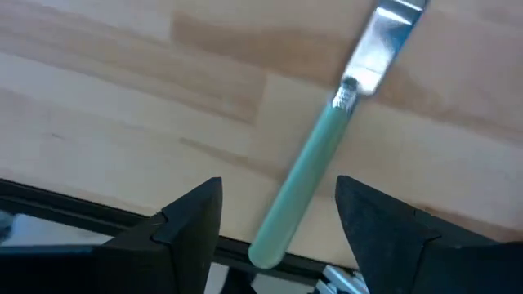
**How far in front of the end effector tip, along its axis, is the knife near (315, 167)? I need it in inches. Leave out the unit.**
1.4

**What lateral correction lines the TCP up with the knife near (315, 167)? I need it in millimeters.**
18 right

